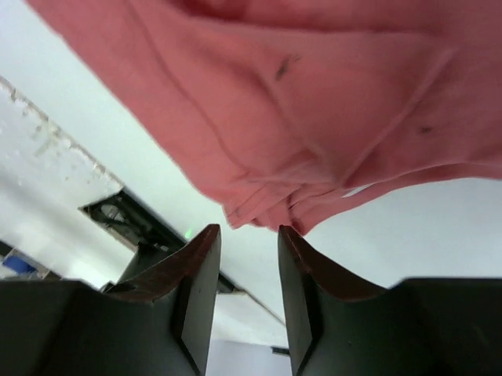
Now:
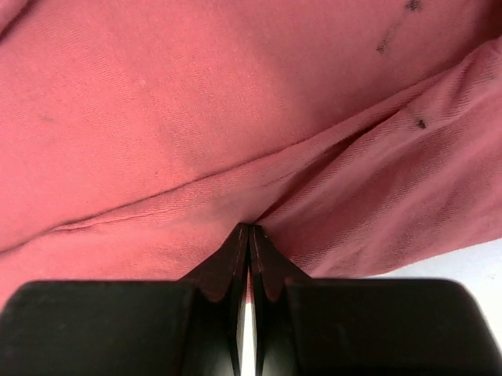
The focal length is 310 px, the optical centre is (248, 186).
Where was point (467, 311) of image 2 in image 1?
on the gripper
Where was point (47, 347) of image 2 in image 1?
on the gripper
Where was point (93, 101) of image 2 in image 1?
out of view
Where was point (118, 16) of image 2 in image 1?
out of view
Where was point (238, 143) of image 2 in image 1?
out of view
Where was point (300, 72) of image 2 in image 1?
out of view
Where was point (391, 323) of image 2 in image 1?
on the gripper
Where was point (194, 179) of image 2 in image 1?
out of view
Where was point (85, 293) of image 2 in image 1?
on the gripper
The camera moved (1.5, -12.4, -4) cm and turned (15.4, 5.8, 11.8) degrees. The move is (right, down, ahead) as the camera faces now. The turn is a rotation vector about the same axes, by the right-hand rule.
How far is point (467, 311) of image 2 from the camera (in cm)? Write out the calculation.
Same point in image 1: it moves with the camera, so can't triangulate
Depth ≈ 3.1 cm
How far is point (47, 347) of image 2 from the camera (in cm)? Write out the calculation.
Same point in image 1: it moves with the camera, so can't triangulate
Depth ≈ 2.9 cm
